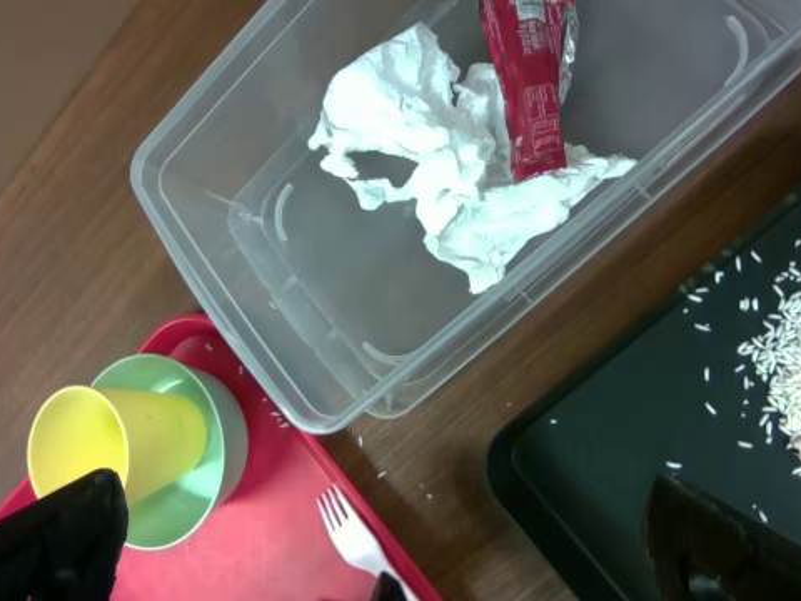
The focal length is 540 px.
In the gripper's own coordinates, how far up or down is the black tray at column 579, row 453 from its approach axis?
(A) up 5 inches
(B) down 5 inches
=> (B) down 5 inches
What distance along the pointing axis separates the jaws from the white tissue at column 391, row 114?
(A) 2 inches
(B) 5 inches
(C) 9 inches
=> (C) 9 inches
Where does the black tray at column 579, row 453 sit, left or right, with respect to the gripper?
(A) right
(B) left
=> (A) right
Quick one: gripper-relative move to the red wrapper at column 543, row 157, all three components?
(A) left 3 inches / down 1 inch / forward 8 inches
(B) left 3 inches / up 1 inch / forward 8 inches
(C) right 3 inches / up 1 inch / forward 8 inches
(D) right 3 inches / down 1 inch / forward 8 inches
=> (C) right 3 inches / up 1 inch / forward 8 inches
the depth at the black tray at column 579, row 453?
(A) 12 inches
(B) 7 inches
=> (A) 12 inches
